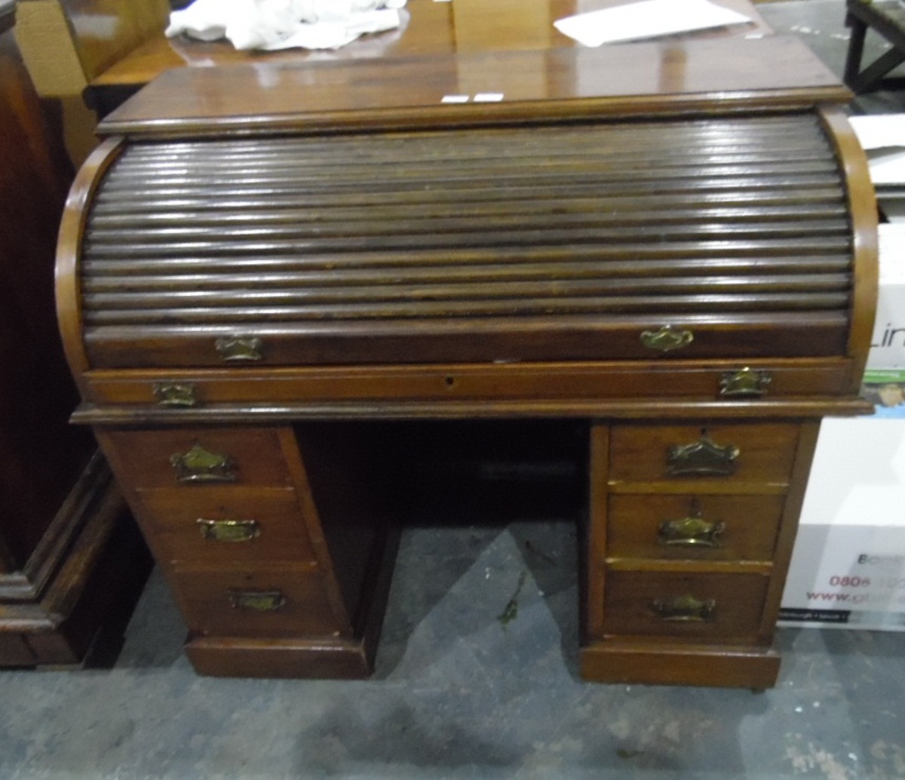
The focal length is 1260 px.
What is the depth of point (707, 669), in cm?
230.9
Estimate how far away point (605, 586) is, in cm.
220.8
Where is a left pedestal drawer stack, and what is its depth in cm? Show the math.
Position in the image: (245, 548)
Opposite edges: (155, 431), (340, 676)
Size in pixels = √((340 − 155)² + (676 − 431)²) = 307 px
True size ≈ 53.9 cm
Distance = focal length × true size / size in pixels = 1260 × 53.9 / 307 = 221.2 cm
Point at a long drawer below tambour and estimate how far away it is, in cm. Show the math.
Position in the image: (475, 379)
Opposite edges: (90, 385), (850, 379)
Size in pixels = √((850 − 90)² + (385 − 379)²) = 760 px
True size ≈ 114.5 cm
Distance = focal length × true size / size in pixels = 1260 × 114.5 / 760 = 189.8 cm
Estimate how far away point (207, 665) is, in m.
2.435
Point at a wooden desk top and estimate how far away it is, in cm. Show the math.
Position in the image: (480, 90)
Opposite edges: (99, 127), (832, 73)
Size in pixels = √((832 − 99)² + (127 − 73)²) = 735 px
True size ≈ 118.7 cm
Distance = focal length × true size / size in pixels = 1260 × 118.7 / 735 = 203.5 cm
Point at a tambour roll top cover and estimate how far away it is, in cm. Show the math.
Position in the image: (483, 252)
Opposite edges: (64, 252), (869, 252)
Size in pixels = 869 − 64 = 805 px
True size ≈ 121.1 cm
Distance = focal length × true size / size in pixels = 1260 × 121.1 / 805 = 189.5 cm
